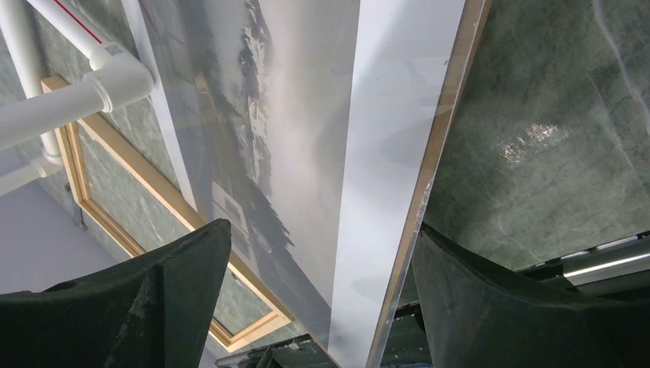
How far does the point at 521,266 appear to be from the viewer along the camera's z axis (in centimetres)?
21.1

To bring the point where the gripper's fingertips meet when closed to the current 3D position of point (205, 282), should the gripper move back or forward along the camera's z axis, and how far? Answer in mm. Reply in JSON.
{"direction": "back", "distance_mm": 32}

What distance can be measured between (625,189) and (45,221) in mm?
1121

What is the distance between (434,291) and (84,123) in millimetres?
484

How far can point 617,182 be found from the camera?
15.7cm

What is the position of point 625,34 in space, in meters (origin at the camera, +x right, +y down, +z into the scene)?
(0.115, -0.057, 0.128)

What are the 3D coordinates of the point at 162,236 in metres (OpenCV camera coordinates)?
(-0.283, 0.090, 0.554)

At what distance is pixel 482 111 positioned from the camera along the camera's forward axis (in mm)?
172

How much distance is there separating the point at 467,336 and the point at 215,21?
215mm

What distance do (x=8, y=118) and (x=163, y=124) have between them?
0.445 feet

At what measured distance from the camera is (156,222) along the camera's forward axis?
528 mm

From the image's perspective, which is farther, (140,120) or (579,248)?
(140,120)

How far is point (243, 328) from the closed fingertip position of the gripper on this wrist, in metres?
0.53

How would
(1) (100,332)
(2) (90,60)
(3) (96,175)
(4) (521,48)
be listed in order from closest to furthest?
(1) (100,332) → (4) (521,48) → (2) (90,60) → (3) (96,175)

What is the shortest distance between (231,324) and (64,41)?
1.654 ft

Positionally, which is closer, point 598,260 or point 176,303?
point 176,303

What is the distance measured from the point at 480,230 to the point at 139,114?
361mm

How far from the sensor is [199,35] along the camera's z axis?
22.6 cm

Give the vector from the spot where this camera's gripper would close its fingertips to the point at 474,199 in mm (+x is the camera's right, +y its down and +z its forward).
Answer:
(94, -8, 54)

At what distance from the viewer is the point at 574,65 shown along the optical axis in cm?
14.1

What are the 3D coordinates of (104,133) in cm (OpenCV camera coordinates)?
(-29.2, -6.4, 42.5)

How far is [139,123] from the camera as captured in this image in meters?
0.38

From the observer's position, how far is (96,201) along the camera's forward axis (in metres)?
0.66

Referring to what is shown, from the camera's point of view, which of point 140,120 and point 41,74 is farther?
point 41,74

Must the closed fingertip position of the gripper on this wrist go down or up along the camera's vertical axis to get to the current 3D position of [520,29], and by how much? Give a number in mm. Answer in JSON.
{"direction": "up", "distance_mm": 86}

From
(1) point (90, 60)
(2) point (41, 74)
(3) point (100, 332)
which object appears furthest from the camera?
(2) point (41, 74)

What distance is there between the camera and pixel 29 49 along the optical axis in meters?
0.39
